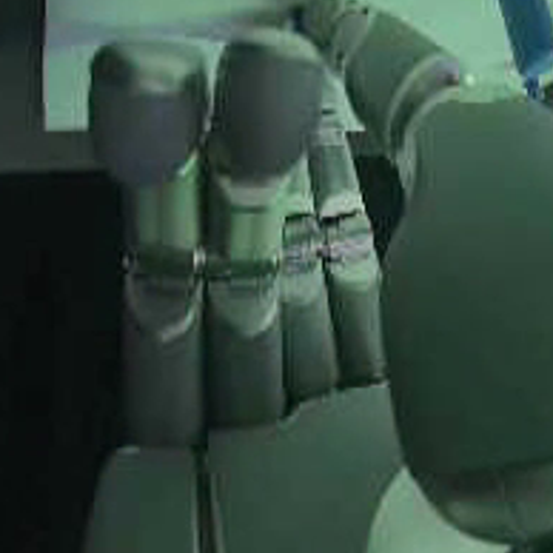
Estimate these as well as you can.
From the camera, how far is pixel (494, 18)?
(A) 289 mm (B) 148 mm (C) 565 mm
(B)
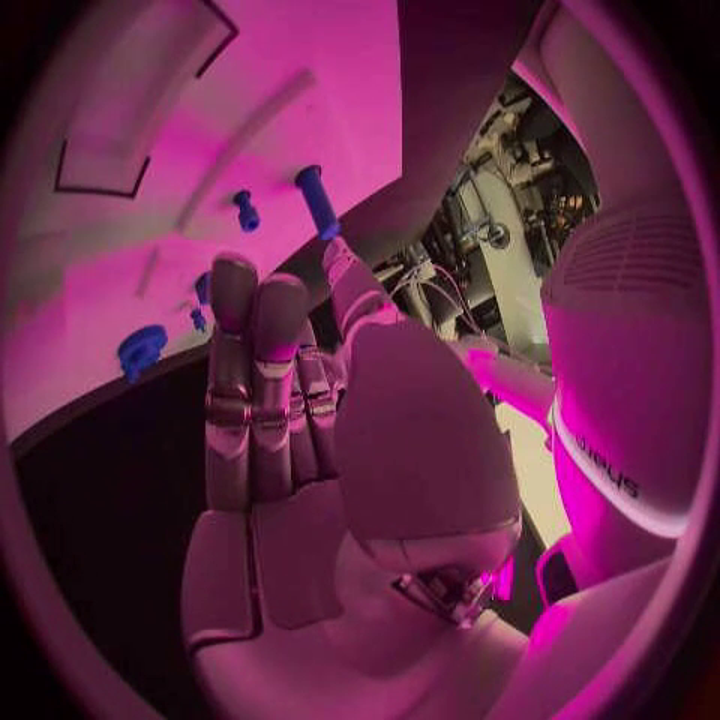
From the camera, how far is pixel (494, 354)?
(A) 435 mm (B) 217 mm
(A)
